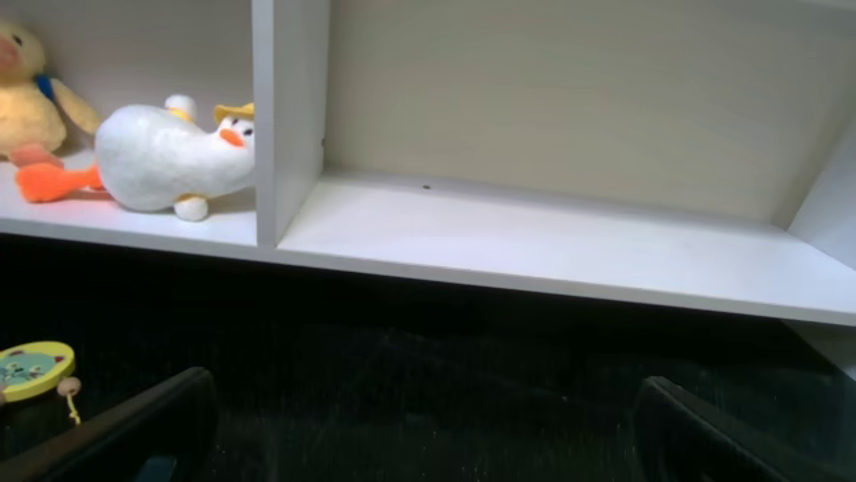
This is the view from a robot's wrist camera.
**To bring the plush duck seen at (170, 166) horizontally closer to the yellow duck seen at (34, 131), is moving it leftward in the image the wrong way?
A. yes
B. no**
B

**Suppose a detector swapped the horizontal pixel positions of the plush duck seen at (170, 166) and the yellow duck seen at (34, 131), with x growing rightward. Would the x-value it gives the plush duck seen at (170, 166) be too large or too small?
A. too large
B. too small**
B

